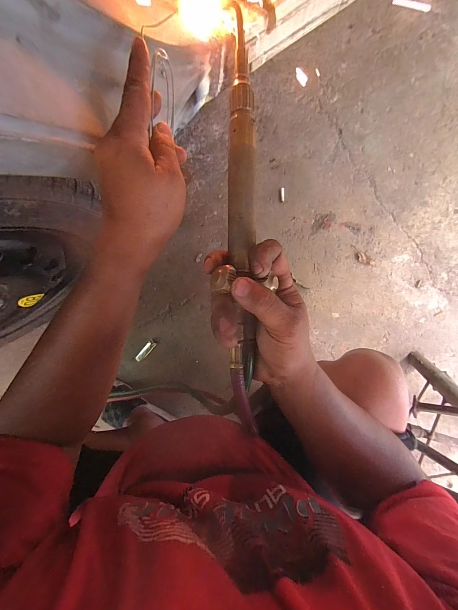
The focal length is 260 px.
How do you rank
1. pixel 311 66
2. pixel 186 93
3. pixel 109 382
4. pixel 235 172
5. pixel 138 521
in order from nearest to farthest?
pixel 138 521 → pixel 235 172 → pixel 109 382 → pixel 186 93 → pixel 311 66

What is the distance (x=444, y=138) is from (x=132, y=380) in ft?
3.528

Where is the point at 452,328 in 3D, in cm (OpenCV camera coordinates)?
(62.6, 6.7, 72.5)

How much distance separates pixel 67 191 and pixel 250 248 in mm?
283

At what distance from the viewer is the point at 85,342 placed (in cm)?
26.7

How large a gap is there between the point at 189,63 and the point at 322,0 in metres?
0.215

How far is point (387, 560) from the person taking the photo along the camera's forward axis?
189 mm

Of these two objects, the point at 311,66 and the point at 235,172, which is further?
the point at 311,66

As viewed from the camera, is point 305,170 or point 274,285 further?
point 305,170

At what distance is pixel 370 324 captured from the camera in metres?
0.740

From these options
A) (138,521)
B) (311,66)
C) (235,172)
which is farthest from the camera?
(311,66)

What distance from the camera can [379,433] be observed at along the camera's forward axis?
0.310m

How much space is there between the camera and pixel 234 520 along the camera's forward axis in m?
0.215

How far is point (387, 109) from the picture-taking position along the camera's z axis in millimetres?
677

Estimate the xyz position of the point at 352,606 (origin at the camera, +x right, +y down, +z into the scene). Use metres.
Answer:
(0.077, 0.187, 0.161)

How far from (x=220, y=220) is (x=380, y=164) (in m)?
0.451

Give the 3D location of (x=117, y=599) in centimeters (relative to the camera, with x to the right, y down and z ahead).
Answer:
(-6.8, 17.9, 15.8)

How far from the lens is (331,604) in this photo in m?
0.163

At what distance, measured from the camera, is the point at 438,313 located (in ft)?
2.370

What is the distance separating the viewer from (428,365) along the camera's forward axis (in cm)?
68.2

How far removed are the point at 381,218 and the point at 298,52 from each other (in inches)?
19.01

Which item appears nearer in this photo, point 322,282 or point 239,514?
point 239,514

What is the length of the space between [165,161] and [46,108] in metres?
0.090
